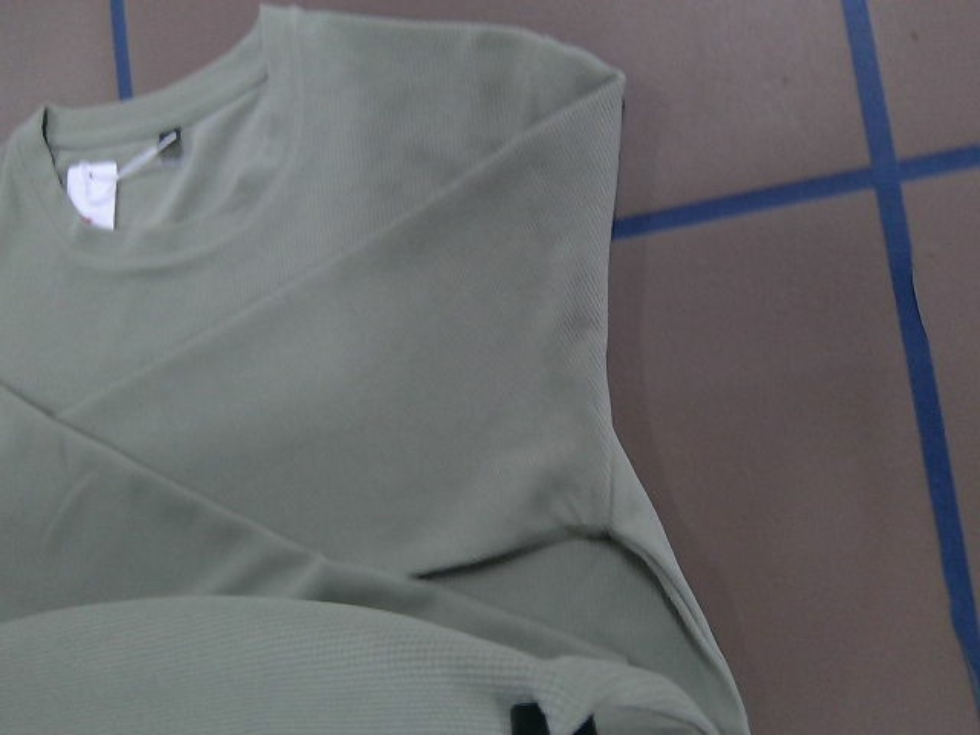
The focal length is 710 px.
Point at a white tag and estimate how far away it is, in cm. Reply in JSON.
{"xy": [89, 176], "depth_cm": 43.2}
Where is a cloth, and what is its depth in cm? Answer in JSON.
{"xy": [322, 490], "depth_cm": 37.7}
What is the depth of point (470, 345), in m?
0.36
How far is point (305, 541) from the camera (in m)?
0.38
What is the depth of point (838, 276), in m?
0.32
